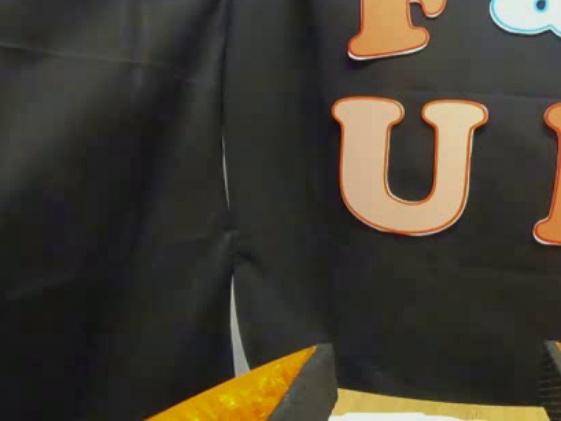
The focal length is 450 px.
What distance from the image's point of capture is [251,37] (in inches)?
41.22

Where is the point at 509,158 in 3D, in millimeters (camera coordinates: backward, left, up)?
(-769, -445, 115)

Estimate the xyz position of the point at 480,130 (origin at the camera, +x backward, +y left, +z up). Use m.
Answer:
(-0.796, -0.395, 0.182)

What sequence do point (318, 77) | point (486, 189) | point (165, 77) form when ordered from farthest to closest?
1. point (318, 77)
2. point (165, 77)
3. point (486, 189)

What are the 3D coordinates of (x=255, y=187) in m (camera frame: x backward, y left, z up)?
(-1.088, 0.063, 0.063)

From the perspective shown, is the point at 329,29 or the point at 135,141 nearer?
the point at 135,141

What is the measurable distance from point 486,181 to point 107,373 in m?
0.88

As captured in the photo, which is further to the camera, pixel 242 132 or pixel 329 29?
pixel 242 132

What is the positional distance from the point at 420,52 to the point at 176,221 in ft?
2.21

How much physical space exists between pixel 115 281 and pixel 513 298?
79.7 centimetres

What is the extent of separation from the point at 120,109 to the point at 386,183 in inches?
22.85

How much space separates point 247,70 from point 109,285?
655 millimetres

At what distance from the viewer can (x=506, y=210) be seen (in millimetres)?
784

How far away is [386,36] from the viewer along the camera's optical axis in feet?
2.88

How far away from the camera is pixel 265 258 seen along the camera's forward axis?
110.8 centimetres

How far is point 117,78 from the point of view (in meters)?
0.77

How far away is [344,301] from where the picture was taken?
3.361 ft

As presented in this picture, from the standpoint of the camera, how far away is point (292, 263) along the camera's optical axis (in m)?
1.09

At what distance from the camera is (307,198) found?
3.446 feet

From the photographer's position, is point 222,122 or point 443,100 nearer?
point 443,100

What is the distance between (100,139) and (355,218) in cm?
57.9

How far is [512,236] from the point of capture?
783 millimetres

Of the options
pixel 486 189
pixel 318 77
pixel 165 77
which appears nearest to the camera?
pixel 486 189
